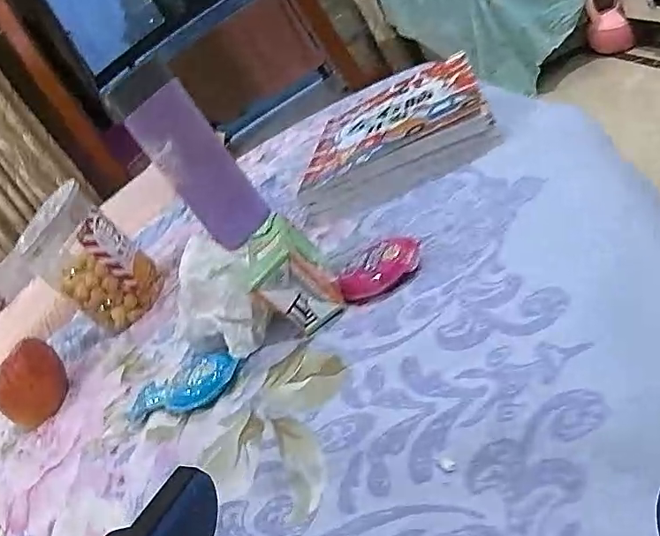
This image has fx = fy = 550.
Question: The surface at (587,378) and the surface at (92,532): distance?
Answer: approximately 12.1 in

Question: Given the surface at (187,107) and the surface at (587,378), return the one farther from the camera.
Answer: the surface at (187,107)

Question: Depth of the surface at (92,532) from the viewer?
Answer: approximately 11.7 in

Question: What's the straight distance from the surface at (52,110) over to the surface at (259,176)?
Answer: approximately 98.6 in

